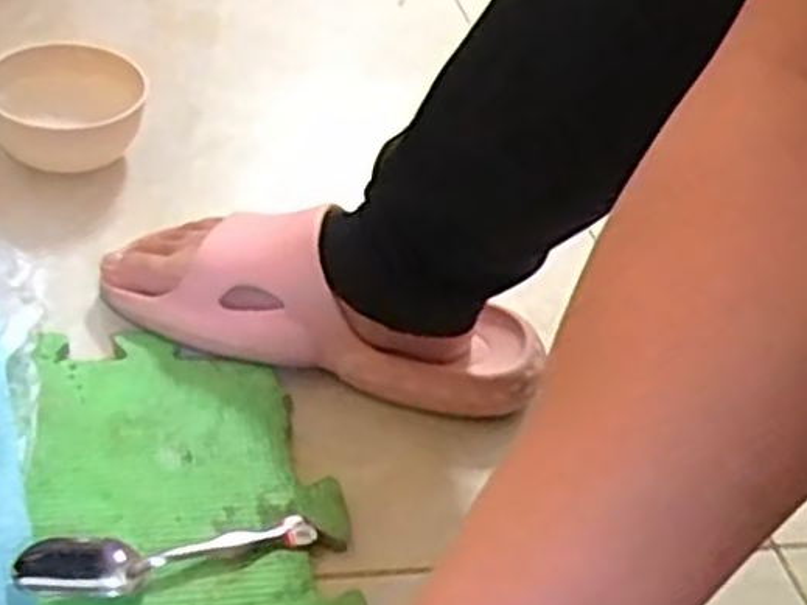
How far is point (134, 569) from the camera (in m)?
0.443
